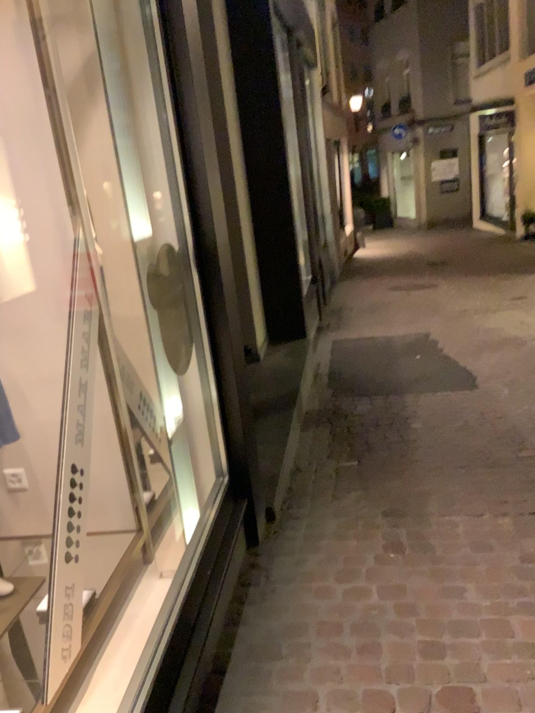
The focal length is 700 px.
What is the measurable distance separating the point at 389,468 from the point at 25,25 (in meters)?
2.43

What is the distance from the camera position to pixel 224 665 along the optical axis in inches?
81.3

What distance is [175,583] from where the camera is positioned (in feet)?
6.62

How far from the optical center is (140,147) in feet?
7.72

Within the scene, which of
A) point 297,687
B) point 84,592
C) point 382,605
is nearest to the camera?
point 297,687

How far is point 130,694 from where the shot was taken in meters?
1.58

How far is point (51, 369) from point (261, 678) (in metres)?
1.35

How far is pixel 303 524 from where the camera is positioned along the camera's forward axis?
2912 millimetres

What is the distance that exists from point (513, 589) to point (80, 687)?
138 cm

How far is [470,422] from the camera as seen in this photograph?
400 centimetres

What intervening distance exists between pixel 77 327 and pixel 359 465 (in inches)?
64.6

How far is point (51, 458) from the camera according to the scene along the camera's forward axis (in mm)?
2692

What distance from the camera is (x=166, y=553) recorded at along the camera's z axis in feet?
9.14

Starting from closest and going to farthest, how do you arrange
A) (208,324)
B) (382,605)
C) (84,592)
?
(84,592)
(382,605)
(208,324)

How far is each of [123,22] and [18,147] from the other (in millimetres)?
548

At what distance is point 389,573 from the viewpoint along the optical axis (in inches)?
96.7

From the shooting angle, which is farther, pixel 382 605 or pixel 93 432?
pixel 93 432

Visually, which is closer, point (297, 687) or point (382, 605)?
point (297, 687)

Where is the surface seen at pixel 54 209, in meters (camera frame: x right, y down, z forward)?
(-0.76, -0.52, 2.50)

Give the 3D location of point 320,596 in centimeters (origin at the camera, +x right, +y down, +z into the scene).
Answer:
(18, 81, 236)

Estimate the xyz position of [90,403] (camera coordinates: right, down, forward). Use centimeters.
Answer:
(-66, 17, 261)

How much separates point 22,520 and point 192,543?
3.59ft
